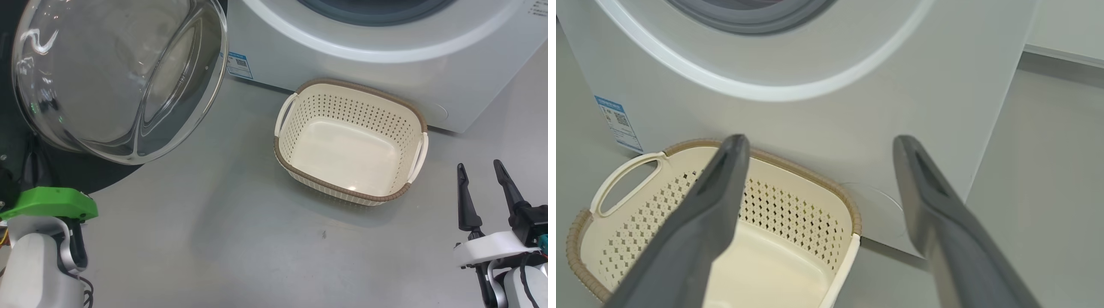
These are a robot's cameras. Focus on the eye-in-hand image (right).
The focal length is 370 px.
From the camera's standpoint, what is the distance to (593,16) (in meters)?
0.422

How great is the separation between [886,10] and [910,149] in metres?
0.245

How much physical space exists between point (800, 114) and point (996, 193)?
38.6 cm

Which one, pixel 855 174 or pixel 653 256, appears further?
pixel 855 174

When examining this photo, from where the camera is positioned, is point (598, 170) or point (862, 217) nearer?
point (862, 217)

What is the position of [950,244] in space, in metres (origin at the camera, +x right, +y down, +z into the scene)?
(0.023, 0.017, 0.075)

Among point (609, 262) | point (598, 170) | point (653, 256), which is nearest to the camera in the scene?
point (653, 256)

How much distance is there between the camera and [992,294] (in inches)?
2.59

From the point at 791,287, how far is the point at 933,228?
43.7 centimetres

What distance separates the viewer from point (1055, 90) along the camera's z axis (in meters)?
0.832

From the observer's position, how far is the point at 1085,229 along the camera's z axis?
58.0cm

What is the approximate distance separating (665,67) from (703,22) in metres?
0.086

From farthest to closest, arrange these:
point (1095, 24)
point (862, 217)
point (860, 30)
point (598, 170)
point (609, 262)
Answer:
point (1095, 24), point (598, 170), point (862, 217), point (609, 262), point (860, 30)

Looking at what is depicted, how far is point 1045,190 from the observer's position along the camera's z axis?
2.070 ft

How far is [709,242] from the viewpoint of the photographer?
7.4cm

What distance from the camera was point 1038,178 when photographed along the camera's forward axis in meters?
0.650

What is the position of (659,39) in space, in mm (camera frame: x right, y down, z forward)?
(-211, -142, 433)

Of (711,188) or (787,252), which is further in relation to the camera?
(787,252)

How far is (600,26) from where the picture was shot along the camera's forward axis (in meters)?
0.430

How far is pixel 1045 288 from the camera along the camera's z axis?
1.675ft

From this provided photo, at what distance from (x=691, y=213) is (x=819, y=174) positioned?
369 mm

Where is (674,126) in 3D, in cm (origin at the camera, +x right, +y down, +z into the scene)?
(-22.2, -3.9, 51.2)

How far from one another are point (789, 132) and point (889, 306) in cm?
24.5
